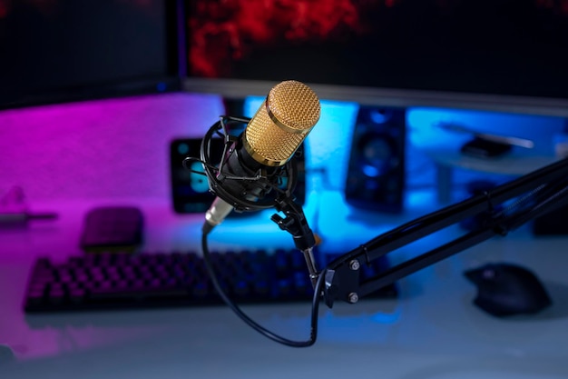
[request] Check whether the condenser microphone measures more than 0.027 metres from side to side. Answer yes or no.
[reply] Yes.
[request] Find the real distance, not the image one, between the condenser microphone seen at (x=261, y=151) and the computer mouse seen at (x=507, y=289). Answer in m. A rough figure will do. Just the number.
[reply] 0.40
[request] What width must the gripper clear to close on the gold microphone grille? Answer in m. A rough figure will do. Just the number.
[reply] 0.05
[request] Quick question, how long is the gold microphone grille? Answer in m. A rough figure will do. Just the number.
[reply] 0.08
